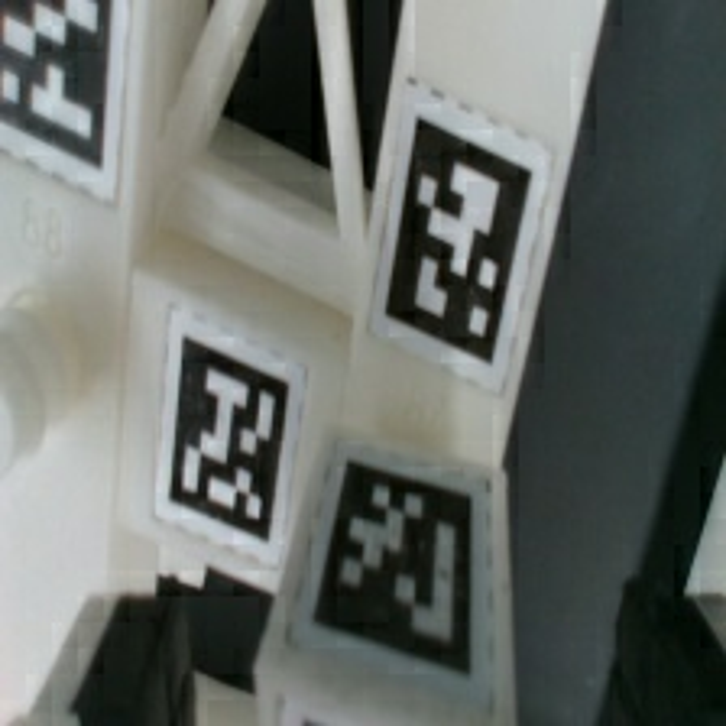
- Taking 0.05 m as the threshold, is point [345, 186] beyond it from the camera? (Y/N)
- Y
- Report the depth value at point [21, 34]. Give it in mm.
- roughly 85 mm
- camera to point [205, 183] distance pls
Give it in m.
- roughly 0.096 m
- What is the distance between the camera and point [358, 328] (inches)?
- roughly 3.6 in
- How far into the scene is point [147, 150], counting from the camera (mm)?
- roughly 91 mm
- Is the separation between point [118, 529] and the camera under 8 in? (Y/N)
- Y
